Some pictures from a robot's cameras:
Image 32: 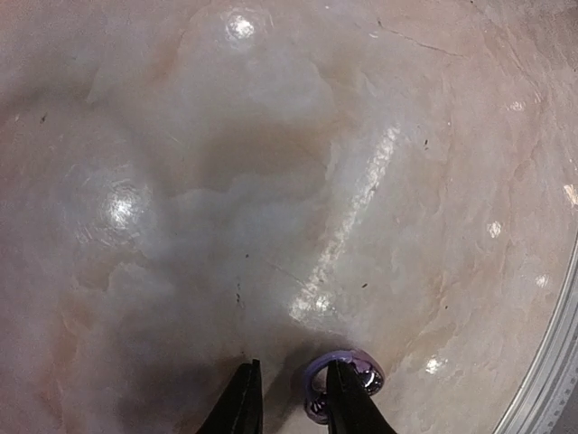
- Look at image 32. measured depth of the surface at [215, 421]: 62mm
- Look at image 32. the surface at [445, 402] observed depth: 126mm
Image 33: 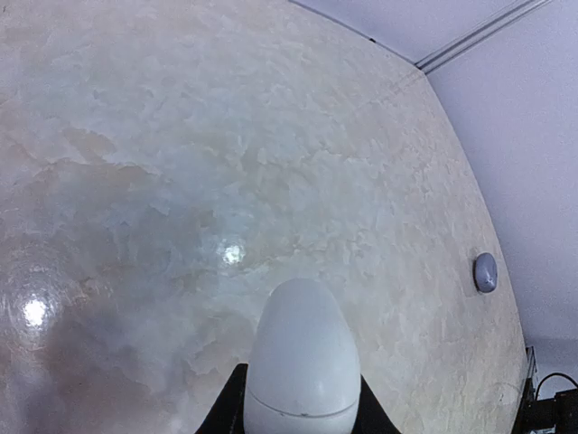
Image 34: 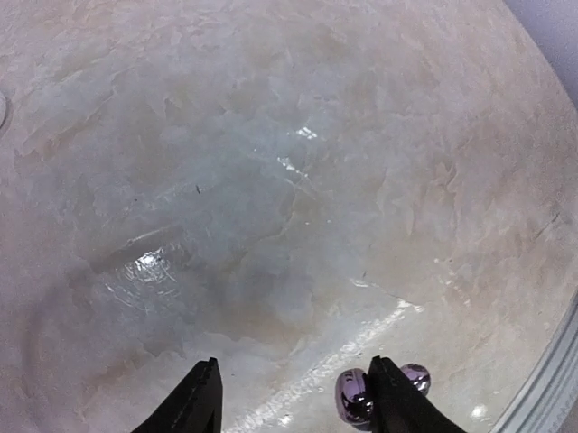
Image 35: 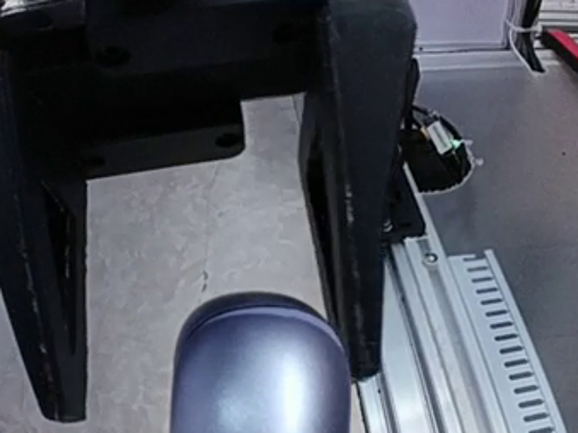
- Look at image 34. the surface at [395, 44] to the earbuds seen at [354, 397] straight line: 275mm
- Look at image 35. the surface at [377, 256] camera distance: 118mm
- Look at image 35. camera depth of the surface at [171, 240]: 483mm
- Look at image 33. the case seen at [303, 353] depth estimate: 71mm
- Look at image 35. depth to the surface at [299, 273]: 455mm
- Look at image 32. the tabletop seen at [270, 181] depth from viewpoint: 96mm
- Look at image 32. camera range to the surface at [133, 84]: 82mm
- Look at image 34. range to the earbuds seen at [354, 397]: 84mm
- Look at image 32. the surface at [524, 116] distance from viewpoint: 136mm
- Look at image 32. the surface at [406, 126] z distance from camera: 110mm
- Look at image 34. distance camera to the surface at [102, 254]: 158mm
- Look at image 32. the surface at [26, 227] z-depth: 73mm
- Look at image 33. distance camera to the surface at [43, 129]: 118mm
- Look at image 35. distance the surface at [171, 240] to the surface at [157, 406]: 152mm
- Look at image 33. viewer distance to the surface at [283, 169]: 214mm
